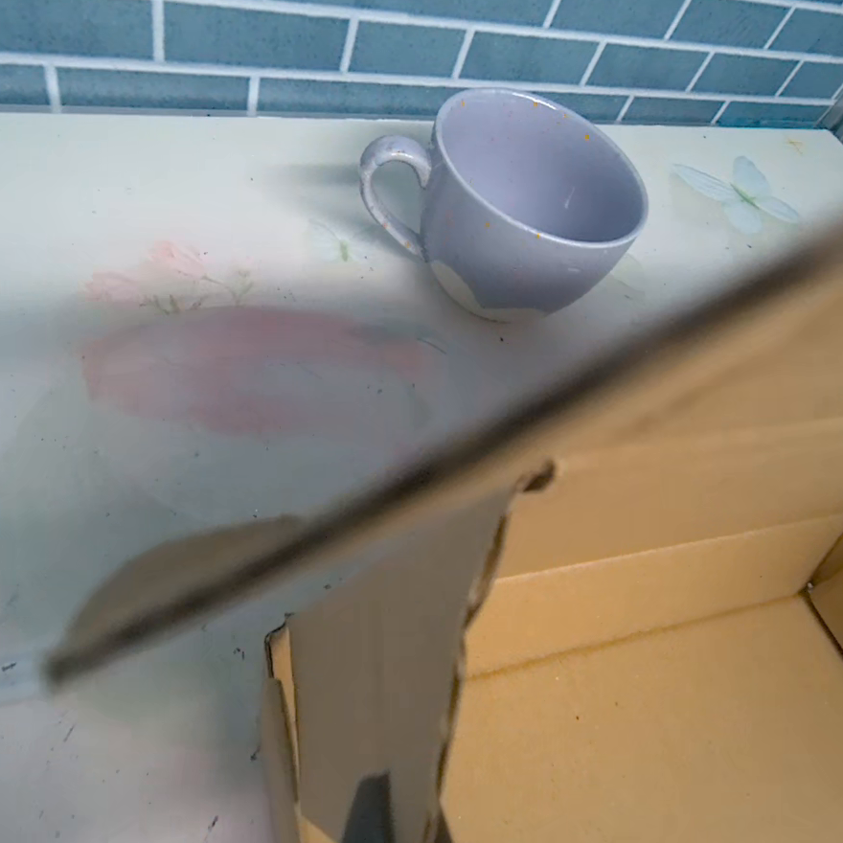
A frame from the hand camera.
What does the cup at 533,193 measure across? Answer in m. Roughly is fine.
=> roughly 0.12 m
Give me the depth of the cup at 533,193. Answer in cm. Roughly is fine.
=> roughly 39 cm
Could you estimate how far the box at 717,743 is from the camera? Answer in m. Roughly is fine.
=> roughly 0.26 m
